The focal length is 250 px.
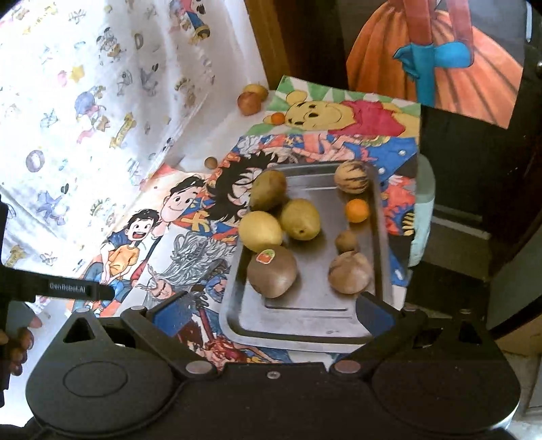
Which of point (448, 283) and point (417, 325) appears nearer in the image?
point (417, 325)

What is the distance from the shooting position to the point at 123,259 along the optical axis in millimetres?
405

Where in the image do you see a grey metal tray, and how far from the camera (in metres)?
(305, 325), 0.281 metres

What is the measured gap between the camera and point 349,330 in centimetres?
26.3

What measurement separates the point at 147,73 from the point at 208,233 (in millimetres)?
349

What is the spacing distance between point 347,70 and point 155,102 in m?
0.622

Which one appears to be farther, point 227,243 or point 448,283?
point 448,283

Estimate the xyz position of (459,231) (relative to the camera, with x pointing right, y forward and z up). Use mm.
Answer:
(847, 931, 11)

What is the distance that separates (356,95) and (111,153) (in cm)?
57.5

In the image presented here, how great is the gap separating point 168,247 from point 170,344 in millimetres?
356

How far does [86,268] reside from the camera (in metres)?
0.405

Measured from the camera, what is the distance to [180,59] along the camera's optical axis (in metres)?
0.411

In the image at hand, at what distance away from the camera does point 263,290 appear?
11.35 inches

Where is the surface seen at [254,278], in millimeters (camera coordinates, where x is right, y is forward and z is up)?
(-22, 289, -52)

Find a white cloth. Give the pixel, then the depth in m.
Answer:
(85, 101), 0.281 m

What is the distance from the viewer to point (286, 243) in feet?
1.165

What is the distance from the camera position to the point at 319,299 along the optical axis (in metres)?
0.296

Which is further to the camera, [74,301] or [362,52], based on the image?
[362,52]

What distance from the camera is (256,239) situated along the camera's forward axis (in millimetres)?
322
